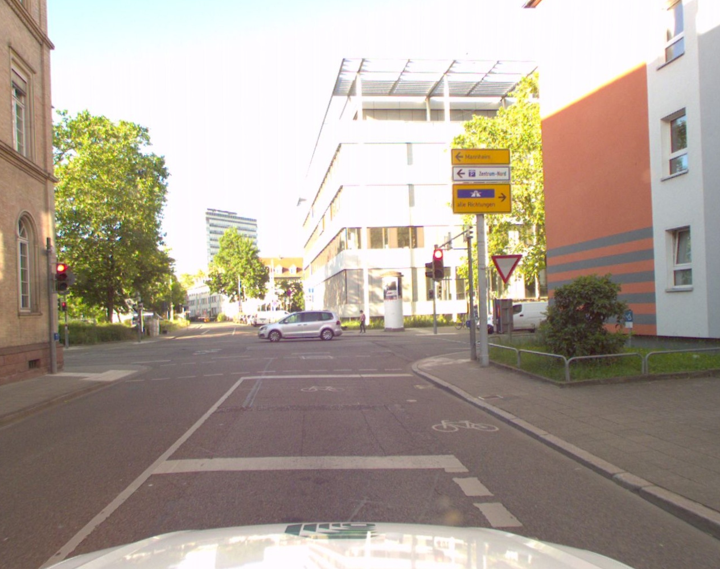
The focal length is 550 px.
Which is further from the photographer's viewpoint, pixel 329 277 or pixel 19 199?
pixel 329 277

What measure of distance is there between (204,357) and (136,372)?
410 cm

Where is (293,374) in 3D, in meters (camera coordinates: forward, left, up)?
(14.09, 1.76, -2.30)

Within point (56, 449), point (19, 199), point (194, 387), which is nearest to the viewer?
point (56, 449)

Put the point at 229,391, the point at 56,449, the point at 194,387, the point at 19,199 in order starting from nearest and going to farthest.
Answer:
the point at 56,449 < the point at 229,391 < the point at 194,387 < the point at 19,199

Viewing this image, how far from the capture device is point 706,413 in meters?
7.28

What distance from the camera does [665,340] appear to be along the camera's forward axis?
48.8 feet

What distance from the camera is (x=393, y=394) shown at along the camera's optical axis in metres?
10.5

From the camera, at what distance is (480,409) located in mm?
8938

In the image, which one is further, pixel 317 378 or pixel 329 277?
pixel 329 277

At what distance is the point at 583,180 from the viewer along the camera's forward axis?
59.2 feet

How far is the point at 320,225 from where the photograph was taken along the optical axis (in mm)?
68649

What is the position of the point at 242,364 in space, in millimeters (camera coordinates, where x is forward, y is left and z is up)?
(16894, 3718, -2480)

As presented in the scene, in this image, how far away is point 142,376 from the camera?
50.0 feet

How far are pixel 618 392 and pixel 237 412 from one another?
615cm

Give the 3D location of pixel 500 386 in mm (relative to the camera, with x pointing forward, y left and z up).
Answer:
(10675, -2629, -1943)

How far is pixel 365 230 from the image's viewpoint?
1815 inches

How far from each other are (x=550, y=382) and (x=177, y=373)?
10149mm

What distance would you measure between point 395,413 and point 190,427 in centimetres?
309

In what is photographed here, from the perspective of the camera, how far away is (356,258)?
4984 cm

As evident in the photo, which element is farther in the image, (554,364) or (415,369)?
(415,369)

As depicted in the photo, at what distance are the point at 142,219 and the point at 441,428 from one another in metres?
30.8

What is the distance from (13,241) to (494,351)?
1294 centimetres
